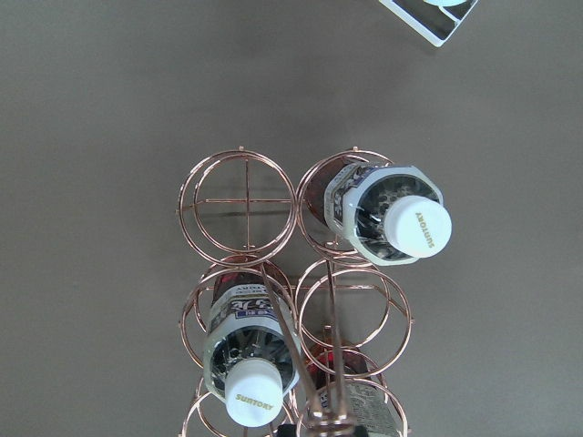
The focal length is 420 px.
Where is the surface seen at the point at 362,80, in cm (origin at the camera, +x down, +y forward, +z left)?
(-14.0, 42.2, -7.0)

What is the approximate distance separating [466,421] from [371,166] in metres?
0.328

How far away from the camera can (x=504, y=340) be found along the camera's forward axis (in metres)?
0.438

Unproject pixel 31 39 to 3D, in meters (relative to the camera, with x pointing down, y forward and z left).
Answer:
(-0.181, 0.419, 0.259)

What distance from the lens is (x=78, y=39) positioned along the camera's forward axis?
419 millimetres

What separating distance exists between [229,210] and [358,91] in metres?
0.176

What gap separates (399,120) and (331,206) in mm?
173

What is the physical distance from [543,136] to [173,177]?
375 mm

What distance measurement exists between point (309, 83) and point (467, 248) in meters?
0.232

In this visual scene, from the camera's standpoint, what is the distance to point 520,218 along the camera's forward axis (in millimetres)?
431

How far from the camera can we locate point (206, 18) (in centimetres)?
41.8

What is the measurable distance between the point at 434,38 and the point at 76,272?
1.403 ft

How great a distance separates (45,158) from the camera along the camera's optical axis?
16.79 inches

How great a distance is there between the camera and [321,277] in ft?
1.426

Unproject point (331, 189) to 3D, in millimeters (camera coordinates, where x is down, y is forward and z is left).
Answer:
(-22, 305, -28)

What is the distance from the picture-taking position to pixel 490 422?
0.444m

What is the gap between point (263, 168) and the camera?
42.8cm

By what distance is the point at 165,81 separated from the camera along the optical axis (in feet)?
1.385
